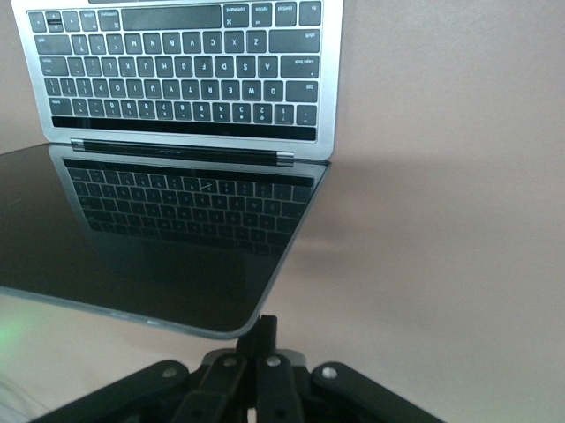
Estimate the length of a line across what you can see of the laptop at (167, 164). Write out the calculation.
Actual size: about 24.4 cm
Edges: (49, 159), (326, 171)
Size in pixels = sqrt((326 - 49)^2 + (171 - 159)^2) = 277 px
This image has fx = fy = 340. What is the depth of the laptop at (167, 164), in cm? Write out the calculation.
Distance from the camera = focal length * actual size / size in pixels = 340 * 24.4 / 277 = 29.9 cm
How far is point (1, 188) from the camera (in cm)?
23.4
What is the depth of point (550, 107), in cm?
24.2
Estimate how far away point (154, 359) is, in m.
0.437
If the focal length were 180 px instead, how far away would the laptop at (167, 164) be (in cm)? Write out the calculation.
Distance from the camera = focal length * actual size / size in pixels = 180 * 24.4 / 277 = 15.9 cm
